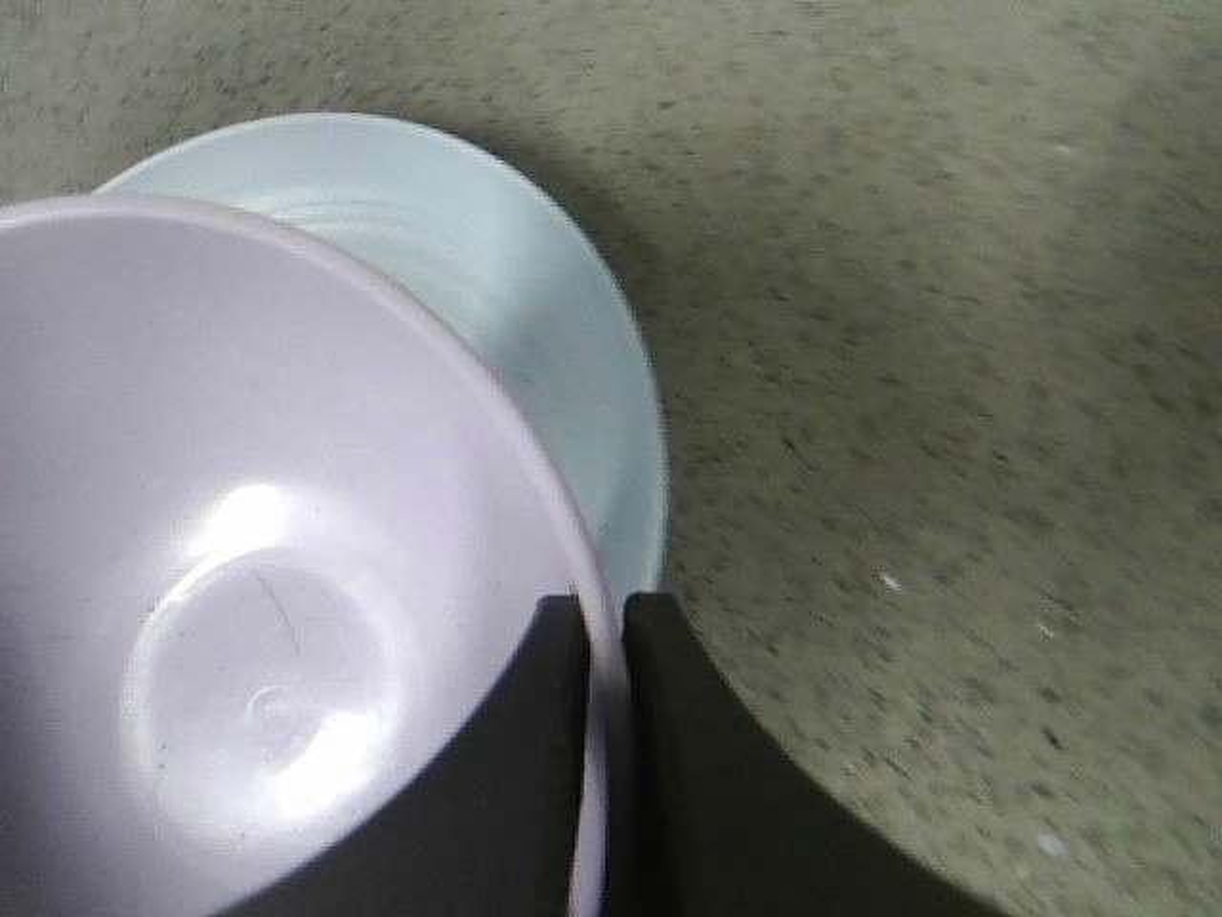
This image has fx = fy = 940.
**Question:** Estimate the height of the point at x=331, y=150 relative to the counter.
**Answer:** approx. 24mm

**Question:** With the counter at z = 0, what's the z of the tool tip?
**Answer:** approx. 102mm

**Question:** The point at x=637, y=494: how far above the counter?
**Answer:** approx. 24mm

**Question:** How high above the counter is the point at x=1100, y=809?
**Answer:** approx. 0mm

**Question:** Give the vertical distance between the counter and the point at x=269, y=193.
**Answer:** approx. 17mm

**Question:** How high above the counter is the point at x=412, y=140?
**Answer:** approx. 28mm

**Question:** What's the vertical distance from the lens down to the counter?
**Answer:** approx. 223mm

